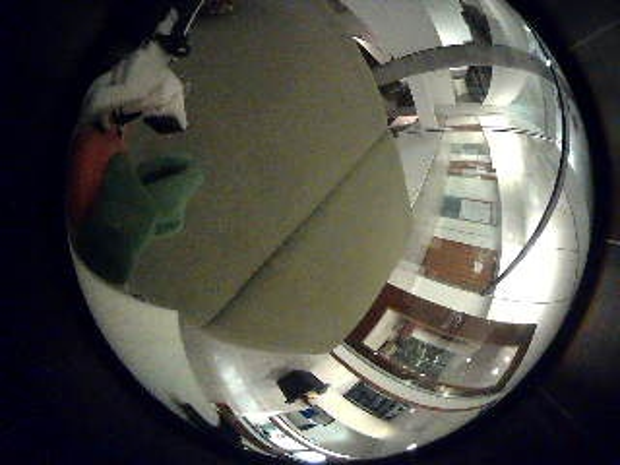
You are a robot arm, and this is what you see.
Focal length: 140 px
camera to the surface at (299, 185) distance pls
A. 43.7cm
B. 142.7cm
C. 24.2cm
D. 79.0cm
C. 24.2cm
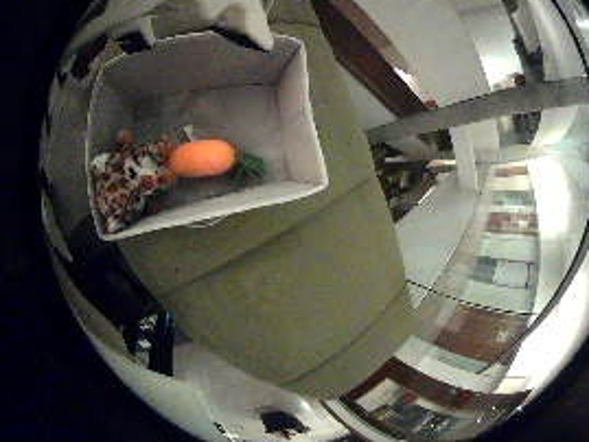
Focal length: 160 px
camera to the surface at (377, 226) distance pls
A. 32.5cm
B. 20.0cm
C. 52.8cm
C. 52.8cm
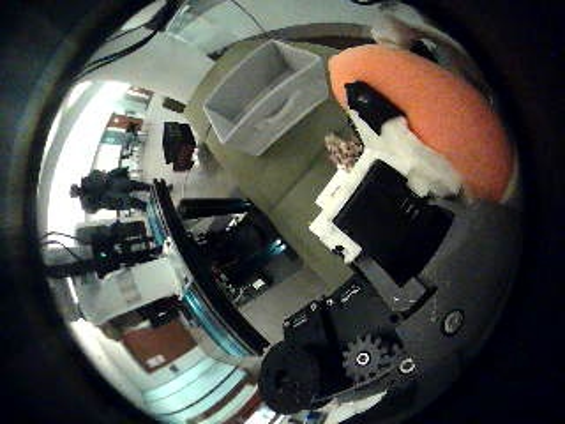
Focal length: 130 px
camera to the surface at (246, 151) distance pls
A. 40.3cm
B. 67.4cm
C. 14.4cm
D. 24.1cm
A. 40.3cm
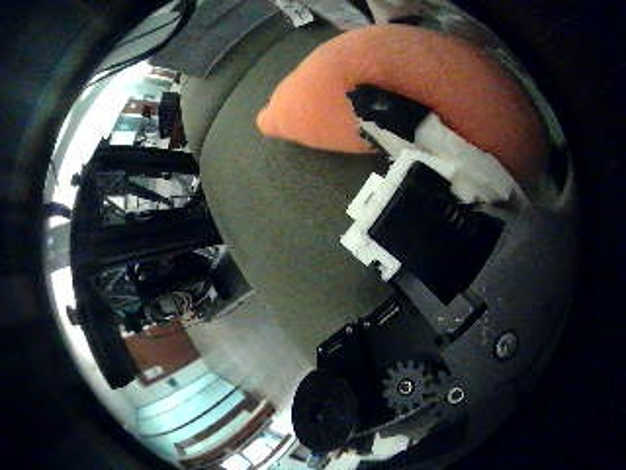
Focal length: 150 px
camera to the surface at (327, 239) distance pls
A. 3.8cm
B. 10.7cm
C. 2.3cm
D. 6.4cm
B. 10.7cm
